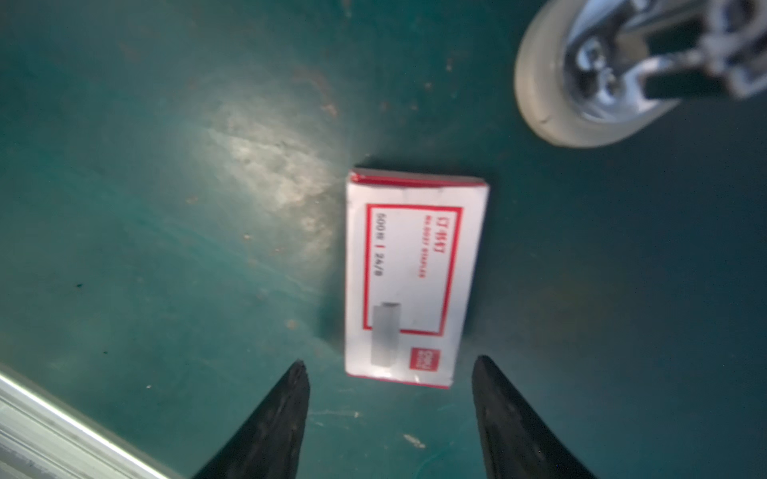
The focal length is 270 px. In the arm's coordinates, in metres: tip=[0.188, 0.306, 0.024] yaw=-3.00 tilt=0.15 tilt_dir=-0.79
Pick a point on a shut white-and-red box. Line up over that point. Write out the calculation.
Shut white-and-red box: pixel (410, 278)
Spot straight below the gripper: (383, 368)
Error right in the picture ~ 0.009 m
Error up in the picture ~ 0.037 m
Picture right, in the arm's axes = (cos(yaw), sin(yaw)) = (cos(-3.00), sin(-3.00)) = (-0.990, -0.141)
Picture up, in the arm's axes = (-sin(yaw), cos(yaw)) = (0.141, -0.990)
Move = error right * picture right + error up * picture up = 0.009 * (-0.990, -0.141) + 0.037 * (0.141, -0.990) = (-0.004, -0.038) m
New position = tip + move = (0.188, 0.306) + (-0.004, -0.038) = (0.184, 0.268) m
Distance to move = sqrt((-0.004)**2 + (-0.038)**2) = 0.038 m
Already lined up (within 0.02 m)? 0.038 >= 0.02, so no
